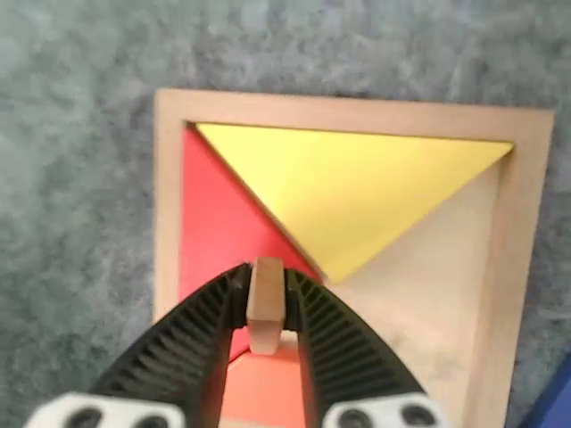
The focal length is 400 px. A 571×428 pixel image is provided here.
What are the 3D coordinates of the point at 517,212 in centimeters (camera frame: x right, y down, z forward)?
(7.3, 0.1, 12.5)

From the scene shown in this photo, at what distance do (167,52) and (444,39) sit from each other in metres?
0.089

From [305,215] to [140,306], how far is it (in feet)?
0.238

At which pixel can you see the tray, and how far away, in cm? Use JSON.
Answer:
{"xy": [352, 115], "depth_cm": 12.5}

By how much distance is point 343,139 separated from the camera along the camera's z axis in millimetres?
126

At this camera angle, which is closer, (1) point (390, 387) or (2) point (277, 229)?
(1) point (390, 387)

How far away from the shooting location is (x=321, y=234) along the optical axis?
13.1 centimetres

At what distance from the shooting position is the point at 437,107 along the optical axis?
121 mm

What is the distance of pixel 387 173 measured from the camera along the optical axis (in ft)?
0.411

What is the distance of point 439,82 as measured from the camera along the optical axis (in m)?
0.127

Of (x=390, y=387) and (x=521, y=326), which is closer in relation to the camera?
(x=390, y=387)

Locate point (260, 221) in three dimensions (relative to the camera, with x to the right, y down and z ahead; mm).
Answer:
(-7, 4, 133)

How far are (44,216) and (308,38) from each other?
0.115 m

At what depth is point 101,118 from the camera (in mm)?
144

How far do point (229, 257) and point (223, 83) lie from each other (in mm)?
58

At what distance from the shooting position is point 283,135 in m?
0.128

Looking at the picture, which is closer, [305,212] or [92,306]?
[305,212]

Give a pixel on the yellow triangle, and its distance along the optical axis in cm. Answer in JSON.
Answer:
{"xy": [348, 187], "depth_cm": 12.7}

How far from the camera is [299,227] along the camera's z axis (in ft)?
0.432
